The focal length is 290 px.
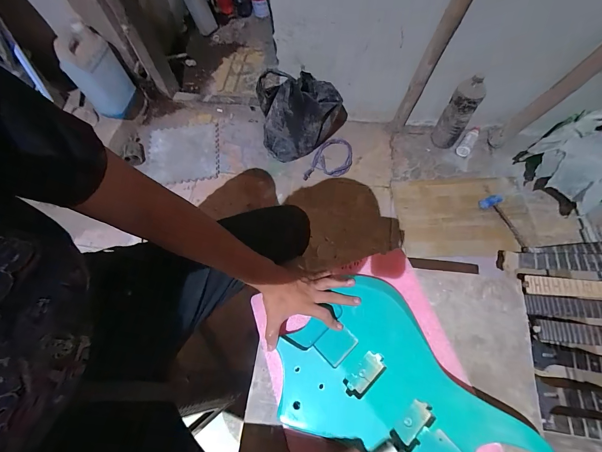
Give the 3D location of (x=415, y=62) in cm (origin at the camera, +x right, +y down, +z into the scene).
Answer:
(40.9, -58.2, 105.4)

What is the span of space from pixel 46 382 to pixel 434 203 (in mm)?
1127

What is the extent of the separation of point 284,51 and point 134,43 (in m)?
0.585

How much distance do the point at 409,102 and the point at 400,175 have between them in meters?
0.273

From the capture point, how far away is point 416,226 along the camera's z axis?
1.084 metres

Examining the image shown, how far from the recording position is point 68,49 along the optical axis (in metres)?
1.067

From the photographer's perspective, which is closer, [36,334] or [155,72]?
[36,334]

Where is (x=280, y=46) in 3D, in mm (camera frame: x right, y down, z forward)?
(-73, -642, 1057)

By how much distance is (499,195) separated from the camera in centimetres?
109.2

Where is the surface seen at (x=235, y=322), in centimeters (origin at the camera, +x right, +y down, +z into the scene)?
(-21.2, 31.1, 95.3)

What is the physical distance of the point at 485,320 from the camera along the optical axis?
0.569 metres

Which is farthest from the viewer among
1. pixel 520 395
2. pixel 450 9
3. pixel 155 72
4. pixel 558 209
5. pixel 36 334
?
pixel 155 72

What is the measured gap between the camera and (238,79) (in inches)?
57.54

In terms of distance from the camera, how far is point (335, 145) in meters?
1.233

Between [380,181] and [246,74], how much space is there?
84.4 cm

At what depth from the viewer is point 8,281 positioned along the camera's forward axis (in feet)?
0.885

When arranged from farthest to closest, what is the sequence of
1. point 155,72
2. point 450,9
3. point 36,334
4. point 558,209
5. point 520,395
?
point 155,72 > point 558,209 > point 450,9 > point 520,395 > point 36,334

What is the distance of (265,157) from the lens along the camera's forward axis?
1.251m

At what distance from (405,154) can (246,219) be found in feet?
2.948

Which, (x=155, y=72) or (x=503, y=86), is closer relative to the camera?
(x=503, y=86)

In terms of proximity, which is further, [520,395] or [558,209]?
[558,209]

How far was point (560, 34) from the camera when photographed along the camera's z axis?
0.940 metres

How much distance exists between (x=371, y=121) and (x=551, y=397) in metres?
1.097
